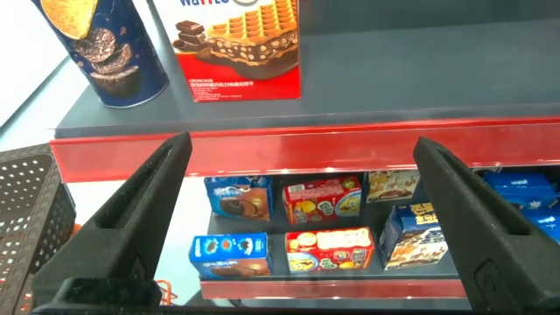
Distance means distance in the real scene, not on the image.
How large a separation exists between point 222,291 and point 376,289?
0.833 feet

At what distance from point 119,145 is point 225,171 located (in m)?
0.081

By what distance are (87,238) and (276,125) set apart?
136 mm

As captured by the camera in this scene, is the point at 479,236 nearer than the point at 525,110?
Yes

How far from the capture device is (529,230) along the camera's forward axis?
0.076m

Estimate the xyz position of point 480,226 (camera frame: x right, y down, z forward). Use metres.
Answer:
(0.058, 0.019, 0.081)

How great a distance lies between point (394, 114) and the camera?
195 millimetres

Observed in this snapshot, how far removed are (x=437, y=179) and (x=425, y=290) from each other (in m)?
0.452

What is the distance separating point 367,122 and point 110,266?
17.2 cm

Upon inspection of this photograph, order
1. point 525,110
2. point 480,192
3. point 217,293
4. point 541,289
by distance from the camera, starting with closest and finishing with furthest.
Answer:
point 541,289
point 480,192
point 525,110
point 217,293

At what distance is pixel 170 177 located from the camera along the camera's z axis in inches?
4.10

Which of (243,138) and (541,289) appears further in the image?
(243,138)

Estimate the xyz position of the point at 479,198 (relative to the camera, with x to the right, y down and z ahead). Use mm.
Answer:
(63, 12, 88)

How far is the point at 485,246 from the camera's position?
7.9 cm

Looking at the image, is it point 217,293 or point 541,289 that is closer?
point 541,289

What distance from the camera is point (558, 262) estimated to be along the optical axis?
68 mm

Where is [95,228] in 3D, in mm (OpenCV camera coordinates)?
(-51, 19, 78)

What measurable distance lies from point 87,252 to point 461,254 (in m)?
0.108

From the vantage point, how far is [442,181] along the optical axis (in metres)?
0.102

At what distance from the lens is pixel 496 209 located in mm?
84

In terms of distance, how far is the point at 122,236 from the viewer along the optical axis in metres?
0.077

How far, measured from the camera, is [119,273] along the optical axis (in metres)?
0.072

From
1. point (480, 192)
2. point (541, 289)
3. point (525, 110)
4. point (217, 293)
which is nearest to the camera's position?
point (541, 289)
